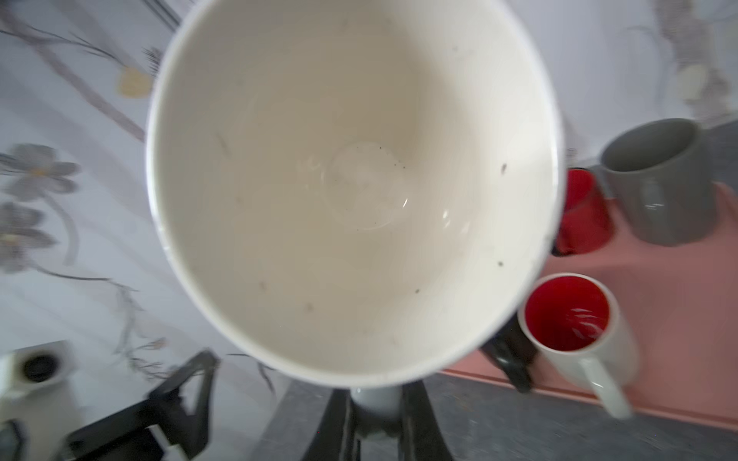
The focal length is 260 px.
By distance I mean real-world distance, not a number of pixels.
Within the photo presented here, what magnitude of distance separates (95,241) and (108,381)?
266 mm

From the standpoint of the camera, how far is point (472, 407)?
13.19 inches

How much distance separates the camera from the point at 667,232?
0.963ft

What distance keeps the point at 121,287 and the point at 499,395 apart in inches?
29.17

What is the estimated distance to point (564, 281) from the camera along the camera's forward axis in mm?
286

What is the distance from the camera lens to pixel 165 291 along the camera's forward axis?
60.1 cm

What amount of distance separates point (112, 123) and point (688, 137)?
98.1 centimetres

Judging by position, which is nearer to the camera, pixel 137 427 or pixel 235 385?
pixel 137 427

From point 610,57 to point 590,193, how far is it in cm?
24.2

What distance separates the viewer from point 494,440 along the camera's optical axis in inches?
11.76

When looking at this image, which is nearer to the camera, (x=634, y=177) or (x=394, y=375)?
(x=394, y=375)

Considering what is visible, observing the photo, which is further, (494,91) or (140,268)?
(140,268)

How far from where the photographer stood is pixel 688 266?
277 millimetres

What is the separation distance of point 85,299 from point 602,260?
2.961 feet

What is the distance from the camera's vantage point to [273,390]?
0.692 metres

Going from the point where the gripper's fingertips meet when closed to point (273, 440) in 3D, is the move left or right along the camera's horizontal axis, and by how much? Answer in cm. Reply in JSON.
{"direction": "left", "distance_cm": 22.7}

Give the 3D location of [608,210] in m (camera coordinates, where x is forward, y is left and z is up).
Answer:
(0.356, -0.313, 0.014)

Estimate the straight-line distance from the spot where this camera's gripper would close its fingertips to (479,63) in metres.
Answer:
0.094

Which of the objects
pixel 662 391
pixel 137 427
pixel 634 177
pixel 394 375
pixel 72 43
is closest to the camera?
pixel 394 375

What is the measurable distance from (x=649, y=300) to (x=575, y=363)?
0.397 feet

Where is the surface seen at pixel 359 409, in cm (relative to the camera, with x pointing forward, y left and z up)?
(6.7, 0.5, -4.5)

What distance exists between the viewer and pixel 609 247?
1.134ft

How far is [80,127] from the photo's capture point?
0.556 m

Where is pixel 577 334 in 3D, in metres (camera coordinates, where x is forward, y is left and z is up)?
(0.291, -0.221, -0.118)

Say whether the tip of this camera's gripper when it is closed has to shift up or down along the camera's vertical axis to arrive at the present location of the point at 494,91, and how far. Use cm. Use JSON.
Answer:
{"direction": "up", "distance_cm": 7.7}

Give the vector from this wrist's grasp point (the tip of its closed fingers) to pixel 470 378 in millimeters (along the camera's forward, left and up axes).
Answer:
(266, -127, -153)

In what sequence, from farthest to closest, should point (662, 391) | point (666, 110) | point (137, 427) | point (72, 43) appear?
point (72, 43), point (666, 110), point (662, 391), point (137, 427)
